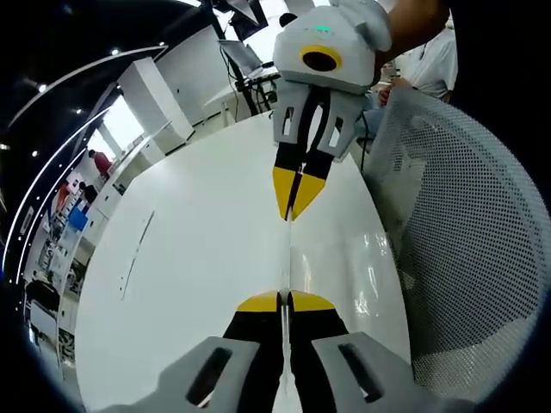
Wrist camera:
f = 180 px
Query: Out of the tabletop at pixel (x=133, y=262) and the white table at pixel (x=189, y=258), which is closer in?
Result: the white table
Query: Is the surface at (x=244, y=52) more than 35 cm from where the picture was taken? Return a boolean.
Result: true
Query: camera to the surface at (x=185, y=242) distance pls
Result: 34.0 cm
Query: the surface at (x=312, y=302) or the surface at (x=296, y=92) nearer to camera
Result: the surface at (x=312, y=302)
Query: Give me the depth of the surface at (x=194, y=217).
Result: 38.3 cm
